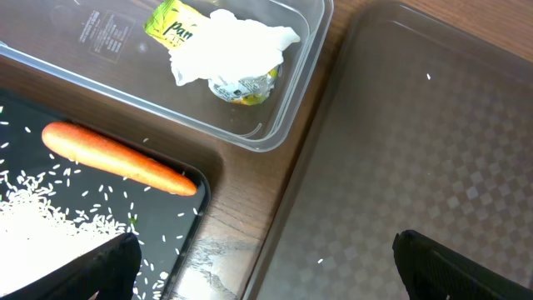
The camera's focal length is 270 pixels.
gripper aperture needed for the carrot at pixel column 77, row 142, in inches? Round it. About 1 in.
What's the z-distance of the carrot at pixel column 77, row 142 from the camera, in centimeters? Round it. About 23 cm.
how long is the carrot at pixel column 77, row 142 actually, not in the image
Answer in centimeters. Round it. About 14 cm.
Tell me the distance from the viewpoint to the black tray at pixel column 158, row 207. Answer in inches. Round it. About 10 in.
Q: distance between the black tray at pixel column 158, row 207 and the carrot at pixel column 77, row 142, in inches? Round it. About 3 in.
